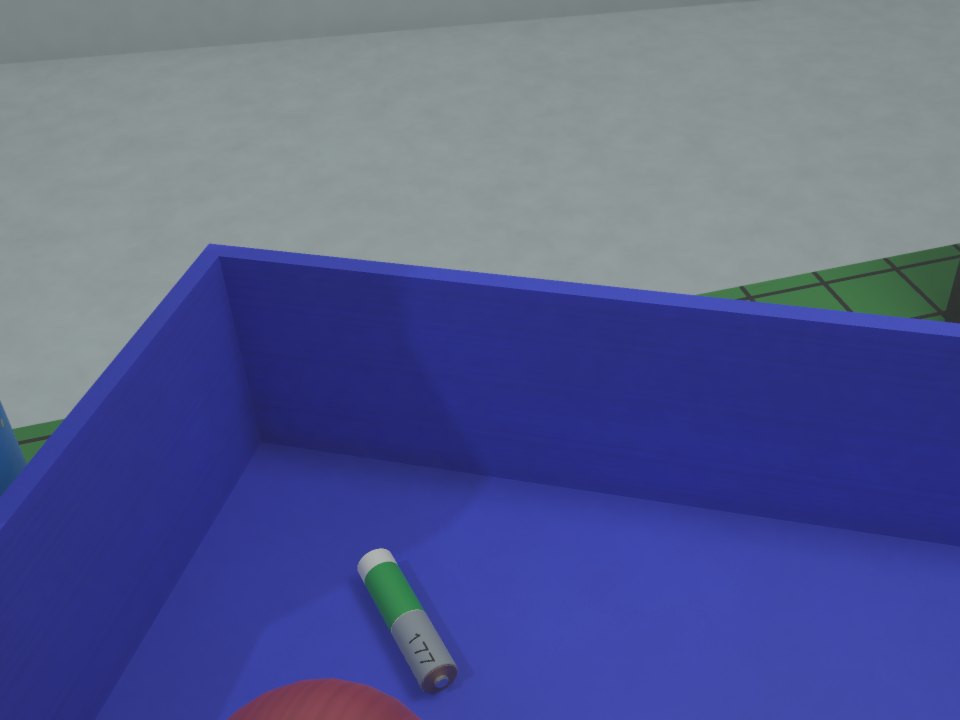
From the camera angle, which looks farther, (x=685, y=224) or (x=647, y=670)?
(x=685, y=224)

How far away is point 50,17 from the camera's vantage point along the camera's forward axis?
228.9 centimetres

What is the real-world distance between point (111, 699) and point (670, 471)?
164mm

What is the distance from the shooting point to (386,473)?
341mm

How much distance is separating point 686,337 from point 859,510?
75 mm

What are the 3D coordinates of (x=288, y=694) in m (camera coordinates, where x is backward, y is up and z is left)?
(-0.218, -0.067, 0.038)

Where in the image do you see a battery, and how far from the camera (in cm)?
[407, 621], 28.3 cm

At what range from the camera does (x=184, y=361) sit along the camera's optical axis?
0.299 meters

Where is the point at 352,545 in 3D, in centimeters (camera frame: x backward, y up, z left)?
(-31.8, -5.4, 3.7)

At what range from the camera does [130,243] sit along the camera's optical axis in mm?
1739

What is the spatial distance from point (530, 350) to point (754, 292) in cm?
14.4

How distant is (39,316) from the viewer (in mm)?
1591

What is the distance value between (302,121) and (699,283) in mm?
875

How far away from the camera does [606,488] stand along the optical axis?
329 millimetres

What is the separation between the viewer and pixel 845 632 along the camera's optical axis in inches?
11.29

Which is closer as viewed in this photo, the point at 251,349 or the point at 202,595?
the point at 202,595

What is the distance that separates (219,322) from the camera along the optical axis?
1.038ft

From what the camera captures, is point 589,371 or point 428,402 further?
point 428,402
